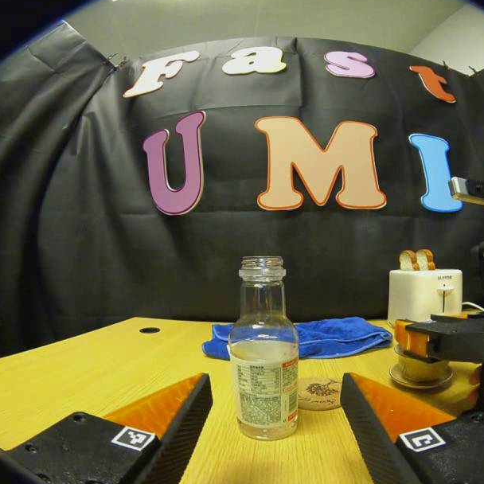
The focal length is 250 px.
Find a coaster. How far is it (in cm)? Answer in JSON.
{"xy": [319, 392], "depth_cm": 28.1}
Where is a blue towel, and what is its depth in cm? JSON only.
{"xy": [333, 337], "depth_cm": 45.7}
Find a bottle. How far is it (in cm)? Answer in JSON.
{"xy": [263, 335], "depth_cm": 18.4}
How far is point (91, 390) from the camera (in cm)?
23.8
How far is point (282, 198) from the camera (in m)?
0.594
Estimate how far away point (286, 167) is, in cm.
58.6
